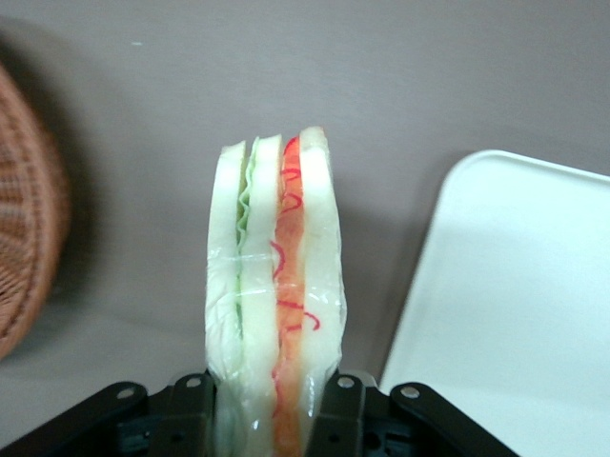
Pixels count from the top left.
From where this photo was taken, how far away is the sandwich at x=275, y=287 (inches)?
5.1 inches
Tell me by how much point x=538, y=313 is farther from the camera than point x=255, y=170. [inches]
5.0 inches
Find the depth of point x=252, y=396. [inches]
4.5 inches
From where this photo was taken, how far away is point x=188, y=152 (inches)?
11.0 inches
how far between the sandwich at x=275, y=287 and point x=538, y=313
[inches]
9.8 inches
